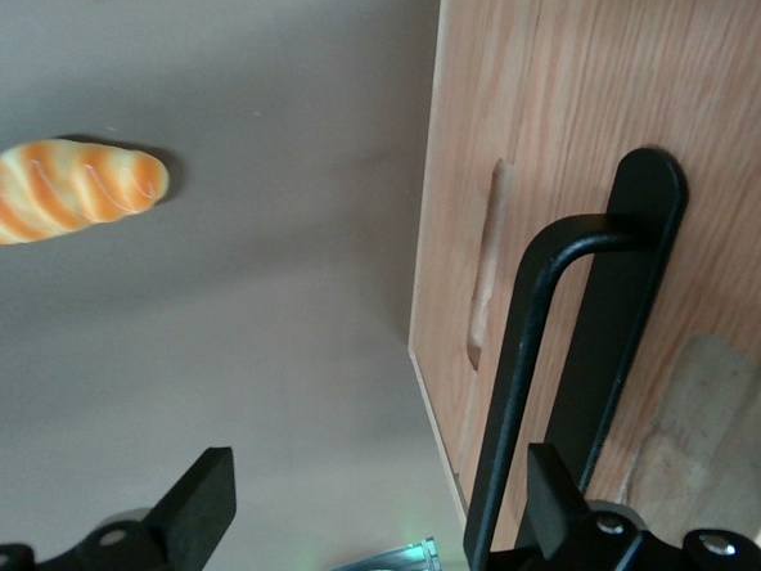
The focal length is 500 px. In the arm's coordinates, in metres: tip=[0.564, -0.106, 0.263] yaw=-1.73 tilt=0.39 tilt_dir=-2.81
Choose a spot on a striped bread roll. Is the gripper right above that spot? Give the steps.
Striped bread roll: pixel (61, 185)
Going straight down, the gripper lands at: (331, 178)
Offset right in the image ≈ -0.172 m
Offset up in the image ≈ 0.020 m
Image right, in the arm's axes = (cos(yaw), sin(yaw)) = (cos(-1.73), sin(-1.73)) = (-0.159, -0.987)
Image up, in the arm's axes = (-sin(yaw), cos(yaw)) = (0.987, -0.159)
Move = offset right · image right + offset up · image up = -0.172 · (-0.159, -0.987) + 0.020 · (0.987, -0.159) = (0.047, 0.167) m
Goal = tip + move = (0.564, -0.106) + (0.047, 0.167) = (0.611, 0.061) m
Length of the move = √(0.047² + 0.167²) = 0.173 m
Lined up (within 0.02 m)? 0.173 ≥ 0.02, so no
